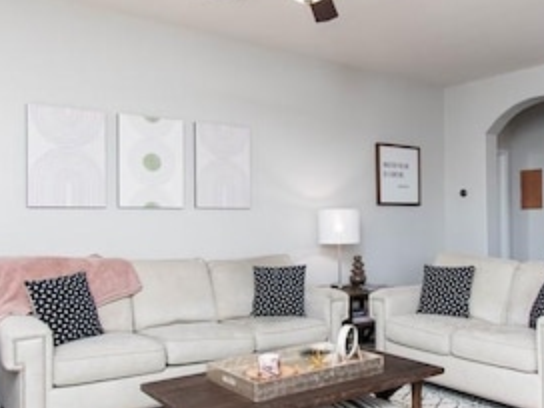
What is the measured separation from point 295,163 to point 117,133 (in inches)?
62.5

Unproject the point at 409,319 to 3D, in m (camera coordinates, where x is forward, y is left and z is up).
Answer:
(4.12, -0.99, -0.82)

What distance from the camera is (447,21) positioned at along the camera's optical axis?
4.27 m

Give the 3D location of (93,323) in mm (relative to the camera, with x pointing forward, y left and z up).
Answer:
(3667, 1034, -706)

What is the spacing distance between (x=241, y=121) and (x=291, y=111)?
1.76 ft

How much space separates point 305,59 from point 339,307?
2354mm

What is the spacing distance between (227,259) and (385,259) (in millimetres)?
1892

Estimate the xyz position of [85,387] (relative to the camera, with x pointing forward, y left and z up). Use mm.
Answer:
(3307, 974, -978)

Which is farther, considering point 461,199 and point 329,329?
point 461,199

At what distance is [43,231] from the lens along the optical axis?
13.6 ft

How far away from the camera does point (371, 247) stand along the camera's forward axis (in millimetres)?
5836

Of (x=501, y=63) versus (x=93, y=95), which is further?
(x=501, y=63)

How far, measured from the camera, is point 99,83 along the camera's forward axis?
173 inches

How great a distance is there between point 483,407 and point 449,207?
10.8ft

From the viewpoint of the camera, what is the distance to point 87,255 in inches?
170

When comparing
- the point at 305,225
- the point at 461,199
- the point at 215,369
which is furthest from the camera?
the point at 461,199

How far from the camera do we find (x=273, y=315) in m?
4.32

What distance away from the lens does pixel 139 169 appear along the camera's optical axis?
14.8 feet

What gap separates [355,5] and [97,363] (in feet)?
9.11

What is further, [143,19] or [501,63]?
[501,63]

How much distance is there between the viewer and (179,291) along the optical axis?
4.19 m

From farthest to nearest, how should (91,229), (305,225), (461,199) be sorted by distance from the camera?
(461,199), (305,225), (91,229)

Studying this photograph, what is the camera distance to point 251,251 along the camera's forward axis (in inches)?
198
